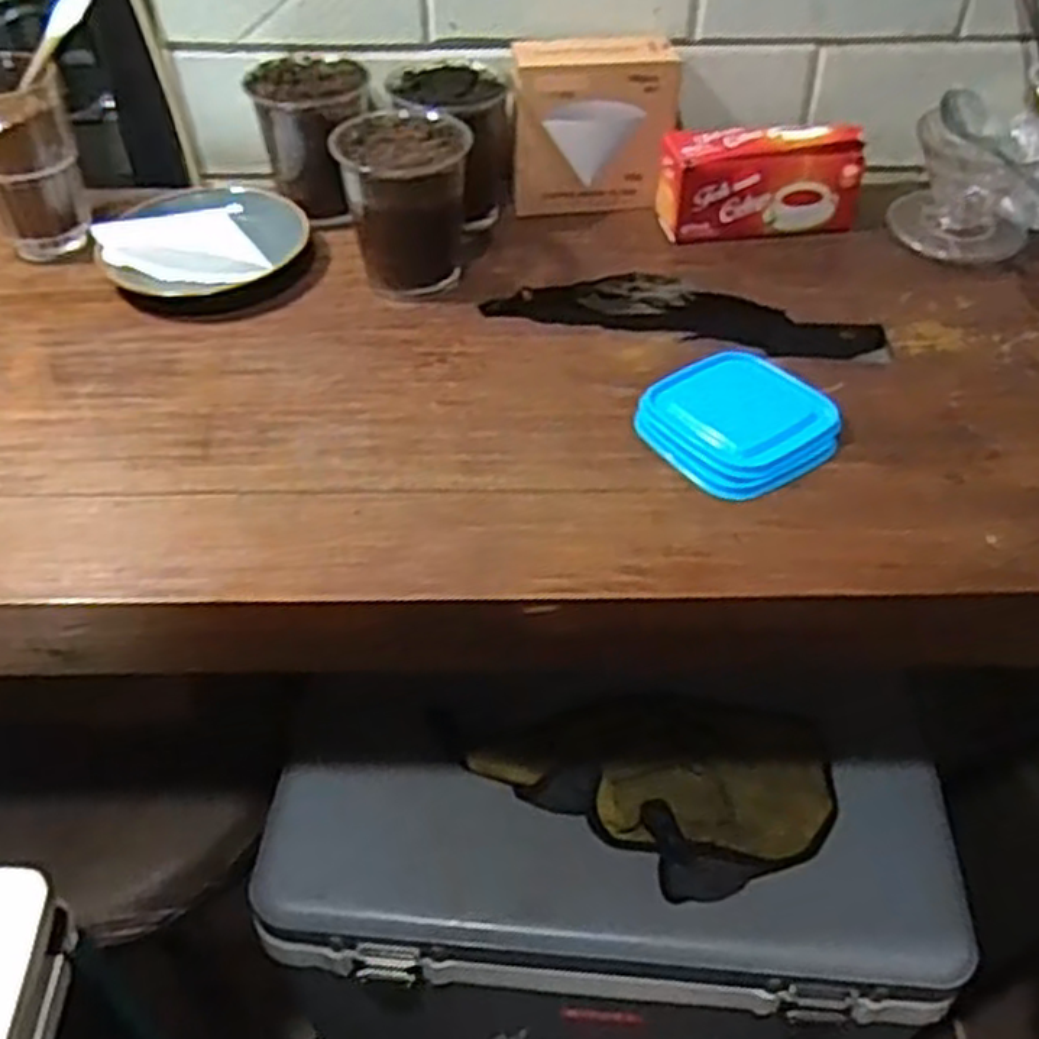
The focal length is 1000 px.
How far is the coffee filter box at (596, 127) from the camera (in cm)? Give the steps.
Edges: (596, 37), (596, 213)
Physical size ≈ 13.3 cm
Size in pixels = 213 - 37 = 176 px
Depth = focal length * physical size / size in pixels = 1000 * 13.3 / 176 = 75.6 cm
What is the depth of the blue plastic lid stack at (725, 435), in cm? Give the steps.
Edges: (674, 372), (803, 476)
Physical size ≈ 10.0 cm
Size in pixels = sqrt((803 - 674)^2 + (476 - 372)^2) = 166 px
Depth = focal length * physical size / size in pixels = 1000 * 10.0 / 166 = 60.2 cm
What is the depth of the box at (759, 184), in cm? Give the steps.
Edges: (655, 188), (862, 178)
Physical size ≈ 15.3 cm
Size in pixels = sqrt((862 - 655)^2 + (188 - 178)^2) = 207 px
Depth = focal length * physical size / size in pixels = 1000 * 15.3 / 207 = 73.9 cm
